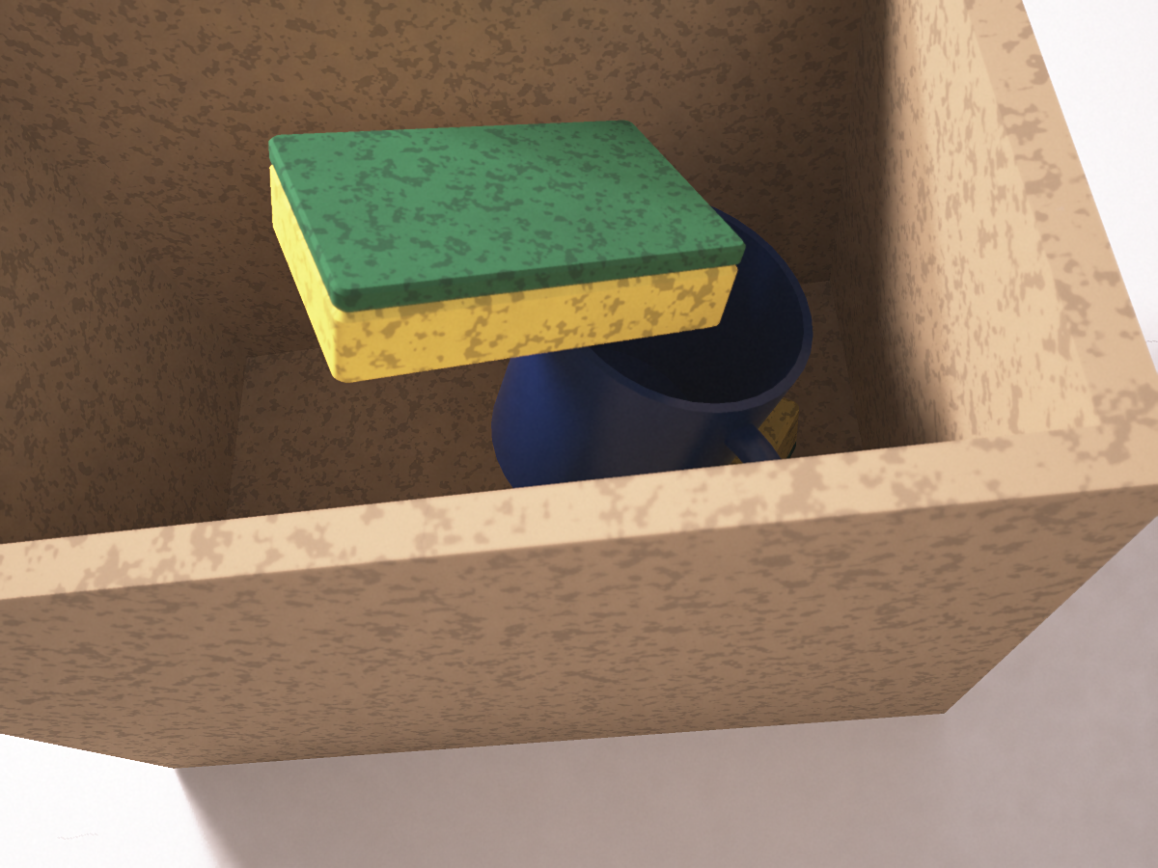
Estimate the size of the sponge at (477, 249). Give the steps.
Physical size: about 11.1 cm
Edge pixels: (287, 260), (737, 236)
Size in pixels = sqrt((737 - 287)^2 + (260 - 236)^2) = 451 px
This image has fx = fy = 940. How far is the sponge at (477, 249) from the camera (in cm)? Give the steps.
Depth = focal length * physical size / size in pixels = 940 * 11.1 / 451 = 23.1 cm
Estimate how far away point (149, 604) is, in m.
0.178
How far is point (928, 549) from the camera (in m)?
0.169
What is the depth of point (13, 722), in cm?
27.8
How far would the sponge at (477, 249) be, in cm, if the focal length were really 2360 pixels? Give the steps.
Depth = focal length * physical size / size in pixels = 2360 * 11.1 / 451 = 58.1 cm
